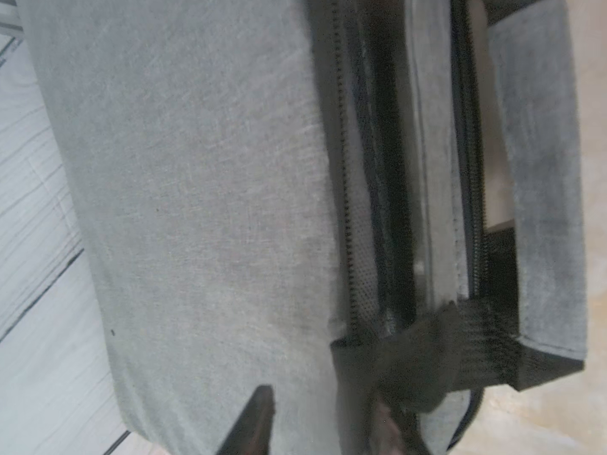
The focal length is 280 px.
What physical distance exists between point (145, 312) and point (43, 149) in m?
0.191

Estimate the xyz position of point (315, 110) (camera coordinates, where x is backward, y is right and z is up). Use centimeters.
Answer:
(-7.9, 0.4, 3.0)

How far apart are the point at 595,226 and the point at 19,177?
40.0cm

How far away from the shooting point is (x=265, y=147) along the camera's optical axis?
0.091 m

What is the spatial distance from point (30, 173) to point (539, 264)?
37.4cm

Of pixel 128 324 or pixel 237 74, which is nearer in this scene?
pixel 237 74

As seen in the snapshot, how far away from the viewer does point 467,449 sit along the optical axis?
164 mm

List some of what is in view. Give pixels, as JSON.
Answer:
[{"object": "black strap", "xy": [437, 359]}]

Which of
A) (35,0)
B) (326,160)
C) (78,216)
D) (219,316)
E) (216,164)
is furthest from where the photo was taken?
(78,216)

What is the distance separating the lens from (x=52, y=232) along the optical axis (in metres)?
0.276

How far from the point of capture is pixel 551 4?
7.9cm

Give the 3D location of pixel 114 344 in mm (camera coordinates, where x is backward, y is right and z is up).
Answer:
(-266, -173, -100)

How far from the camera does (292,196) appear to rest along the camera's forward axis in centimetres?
9.1

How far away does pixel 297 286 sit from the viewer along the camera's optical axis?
101 mm

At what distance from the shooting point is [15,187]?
0.260 meters

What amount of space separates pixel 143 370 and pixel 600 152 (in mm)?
298

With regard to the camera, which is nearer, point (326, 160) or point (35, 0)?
point (326, 160)

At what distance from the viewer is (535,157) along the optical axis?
8.8 cm
